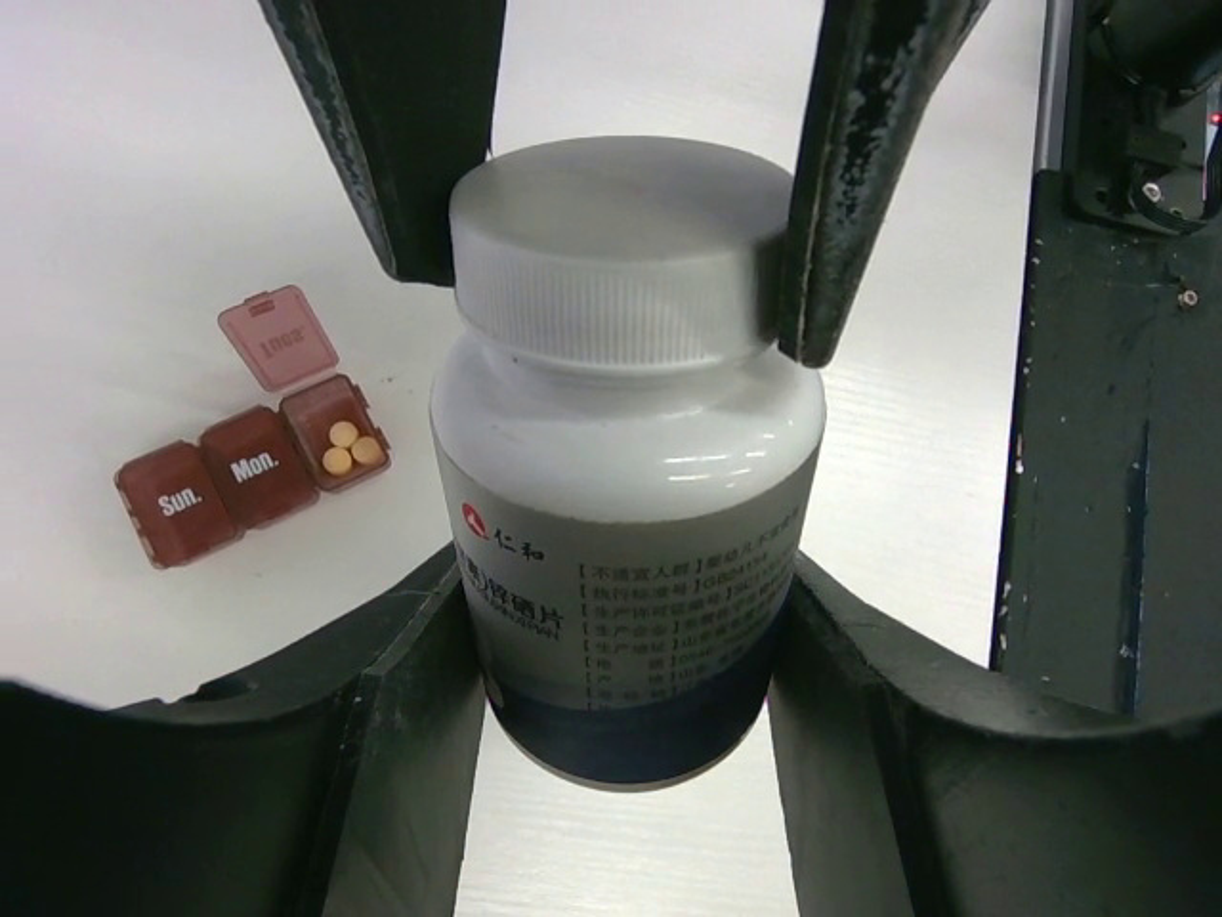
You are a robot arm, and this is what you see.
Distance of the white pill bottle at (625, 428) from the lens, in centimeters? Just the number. 7.6
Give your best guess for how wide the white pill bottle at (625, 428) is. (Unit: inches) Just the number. 1.7
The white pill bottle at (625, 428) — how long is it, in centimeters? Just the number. 8.8
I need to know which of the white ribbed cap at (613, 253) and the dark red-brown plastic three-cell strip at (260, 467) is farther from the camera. dark red-brown plastic three-cell strip
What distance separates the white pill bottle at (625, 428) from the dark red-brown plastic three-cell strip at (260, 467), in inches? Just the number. 8.8
